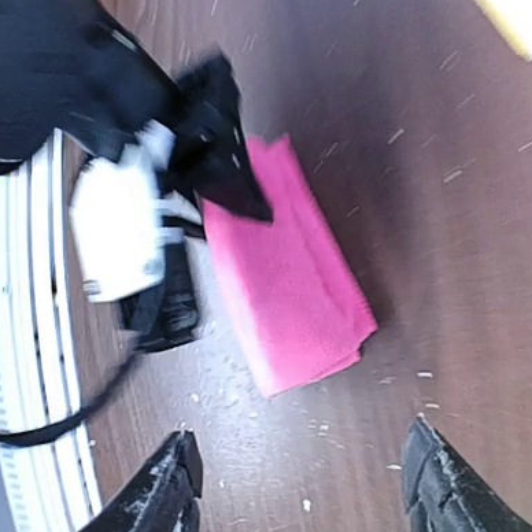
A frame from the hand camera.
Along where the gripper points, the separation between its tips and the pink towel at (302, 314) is 0.170m.
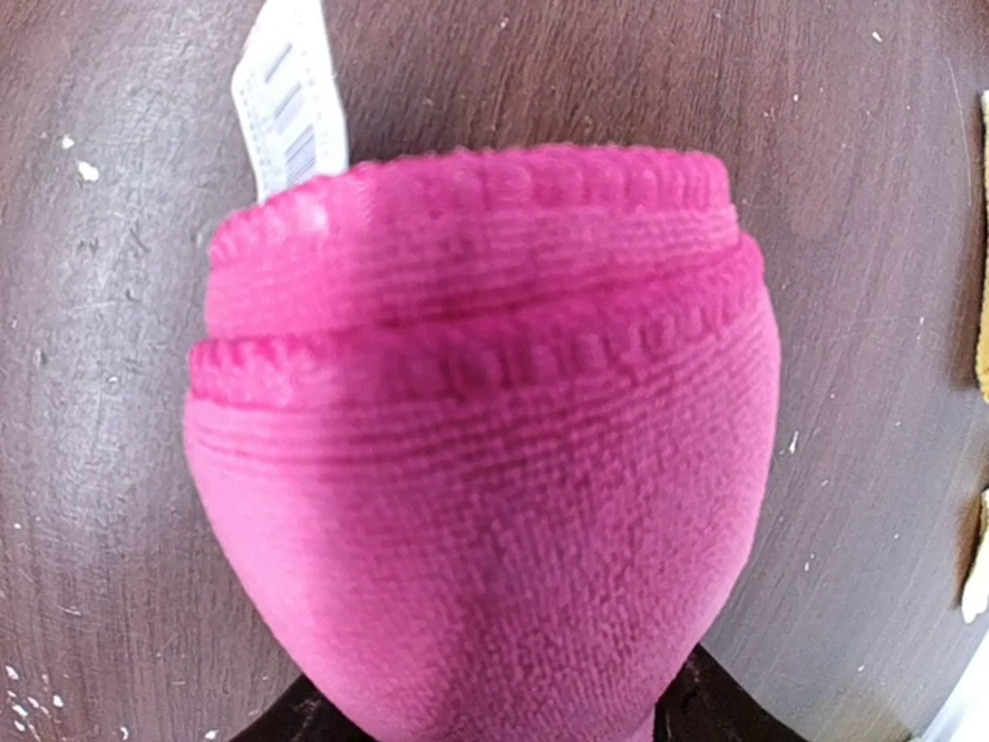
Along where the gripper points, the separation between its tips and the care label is 0.016m.
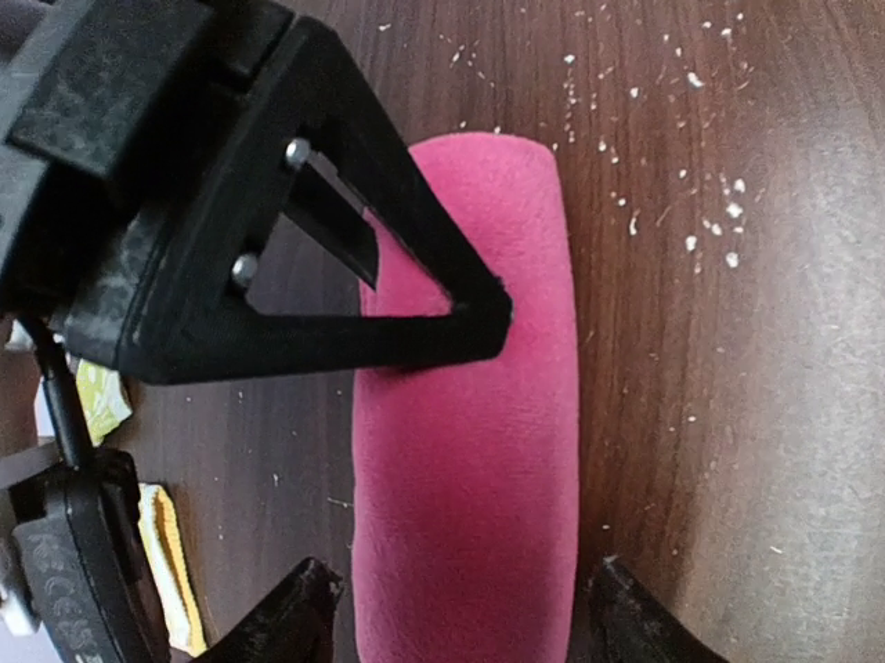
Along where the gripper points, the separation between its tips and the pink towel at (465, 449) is 0.024m.
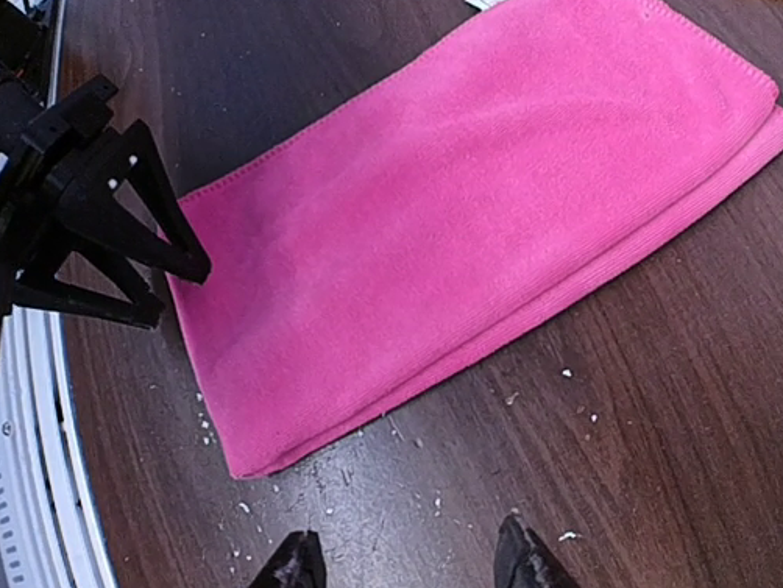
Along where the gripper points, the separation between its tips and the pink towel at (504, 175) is 0.170m.
